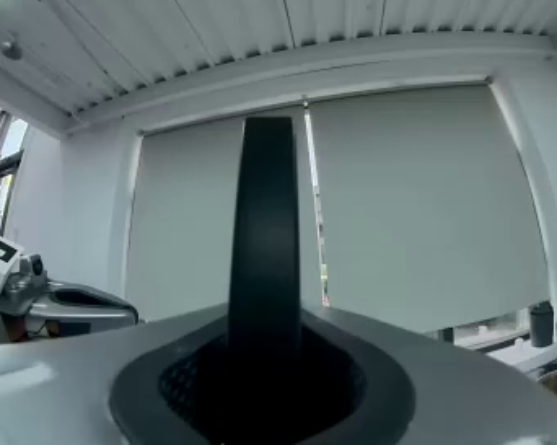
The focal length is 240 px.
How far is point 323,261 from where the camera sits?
1733 mm

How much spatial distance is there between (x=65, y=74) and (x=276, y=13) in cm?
209.8

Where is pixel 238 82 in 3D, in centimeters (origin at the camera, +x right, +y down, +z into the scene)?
(-34.3, -118.9, 186.3)

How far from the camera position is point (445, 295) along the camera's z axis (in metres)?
1.514

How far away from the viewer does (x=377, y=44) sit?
1.589 meters

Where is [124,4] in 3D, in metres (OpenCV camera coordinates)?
(-1.124, -1.529, 1.161)

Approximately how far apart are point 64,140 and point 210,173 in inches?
85.16

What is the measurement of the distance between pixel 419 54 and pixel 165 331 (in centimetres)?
234.0

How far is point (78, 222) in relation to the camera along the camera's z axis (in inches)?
80.86

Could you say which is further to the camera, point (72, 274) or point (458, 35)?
point (72, 274)

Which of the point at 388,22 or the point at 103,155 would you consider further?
the point at 103,155

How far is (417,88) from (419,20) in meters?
0.582

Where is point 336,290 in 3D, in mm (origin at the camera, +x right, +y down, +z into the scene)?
(398, 479, 1684)

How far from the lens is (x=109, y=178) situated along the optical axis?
204.9cm

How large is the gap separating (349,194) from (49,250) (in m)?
3.067

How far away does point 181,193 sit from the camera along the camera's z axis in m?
2.061

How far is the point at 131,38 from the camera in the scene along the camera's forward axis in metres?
1.468

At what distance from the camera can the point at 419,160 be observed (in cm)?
168.5

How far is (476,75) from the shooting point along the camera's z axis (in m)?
1.600

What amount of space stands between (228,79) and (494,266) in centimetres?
254.1

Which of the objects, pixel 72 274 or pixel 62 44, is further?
pixel 72 274
